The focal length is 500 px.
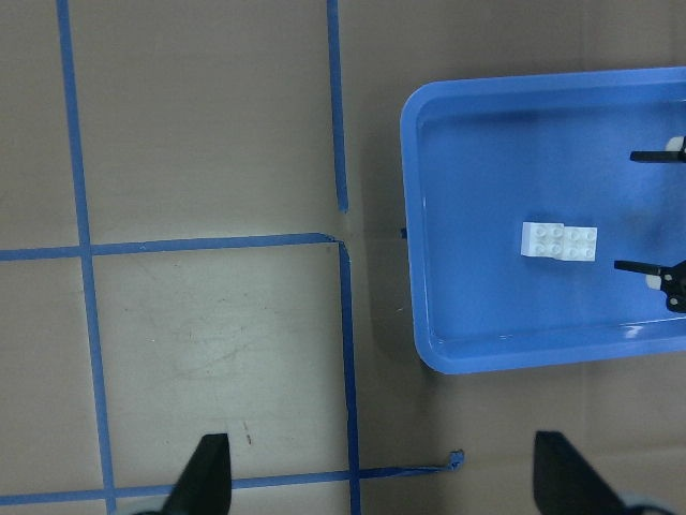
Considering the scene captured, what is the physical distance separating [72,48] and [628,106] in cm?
52.3

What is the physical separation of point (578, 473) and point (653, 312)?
1.507 feet

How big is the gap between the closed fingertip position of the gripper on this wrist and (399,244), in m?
0.332

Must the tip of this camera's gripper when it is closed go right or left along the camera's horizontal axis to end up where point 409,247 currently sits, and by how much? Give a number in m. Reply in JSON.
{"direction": "right", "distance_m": 0.046}

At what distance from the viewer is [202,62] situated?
45.5cm

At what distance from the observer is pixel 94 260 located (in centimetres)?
46.6

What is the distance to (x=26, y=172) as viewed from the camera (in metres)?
0.454

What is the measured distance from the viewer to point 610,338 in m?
0.483

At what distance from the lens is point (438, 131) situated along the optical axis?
471 mm

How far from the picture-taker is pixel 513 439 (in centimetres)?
50.7

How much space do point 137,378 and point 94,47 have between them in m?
0.308

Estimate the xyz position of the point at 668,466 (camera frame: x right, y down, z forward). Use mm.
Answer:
(339, 217, 520)

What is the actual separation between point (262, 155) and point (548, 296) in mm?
311

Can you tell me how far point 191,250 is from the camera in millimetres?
470

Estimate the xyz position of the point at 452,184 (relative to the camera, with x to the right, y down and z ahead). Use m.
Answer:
(0.103, -0.073, 0.477)

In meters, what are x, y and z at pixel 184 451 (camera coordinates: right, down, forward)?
(-0.158, 0.188, 0.487)

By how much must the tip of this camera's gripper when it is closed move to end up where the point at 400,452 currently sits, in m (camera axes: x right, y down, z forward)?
(0.043, 0.136, 0.341)

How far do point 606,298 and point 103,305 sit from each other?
49.0 centimetres

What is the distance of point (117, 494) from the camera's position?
1.596 ft

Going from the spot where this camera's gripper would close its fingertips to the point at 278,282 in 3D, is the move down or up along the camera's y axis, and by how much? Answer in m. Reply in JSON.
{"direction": "up", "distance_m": 0.035}

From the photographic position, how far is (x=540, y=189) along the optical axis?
0.483 metres

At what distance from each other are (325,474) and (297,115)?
1.156ft

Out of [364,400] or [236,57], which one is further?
[364,400]

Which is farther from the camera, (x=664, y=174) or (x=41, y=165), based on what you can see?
(x=664, y=174)
